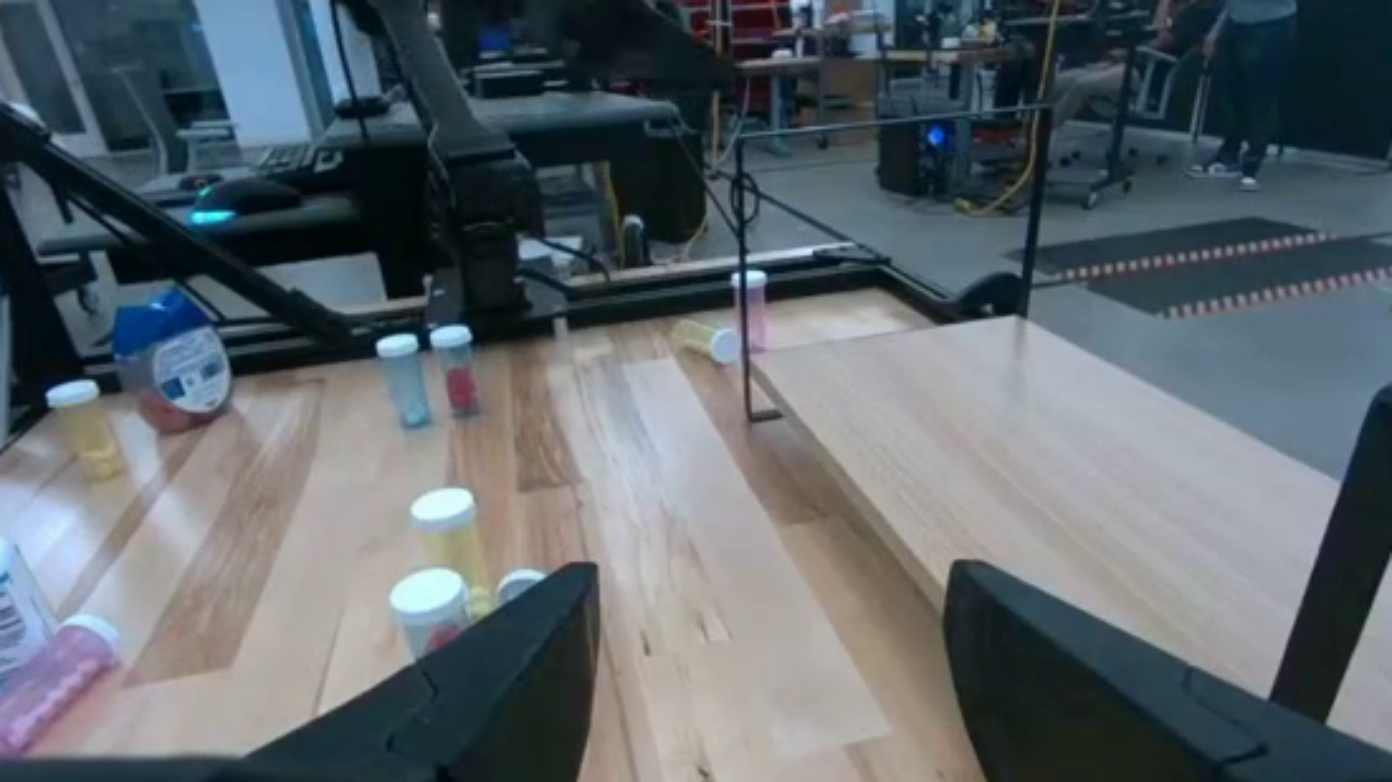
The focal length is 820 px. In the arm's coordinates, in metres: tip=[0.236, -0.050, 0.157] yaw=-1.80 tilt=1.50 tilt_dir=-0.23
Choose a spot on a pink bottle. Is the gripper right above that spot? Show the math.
Pink bottle: pixel (1, 722)
Where the gripper would land: below the image
Gap right in the image ≈ -0.304 m
Gap up in the image ≈ 0.159 m
Image right, in the arm's axes = (cos(yaw), sin(yaw)) = (cos(-1.80), sin(-1.80)) = (-0.227, -0.974)
Image up, in the arm's axes = (-sin(yaw), cos(yaw)) = (0.974, -0.227)
Move = gap right × image right + gap up × image up = -0.304 × (-0.227, -0.974) + 0.159 × (0.974, -0.227) = (0.224, 0.260) m
Goal = tip + move = (0.236, -0.050) + (0.224, 0.260) = (0.460, 0.210) m
Length of the move = √(0.224² + 0.260²) = 0.343 m
Lined up (within 0.02 m)? 0.343 ≥ 0.02, so no
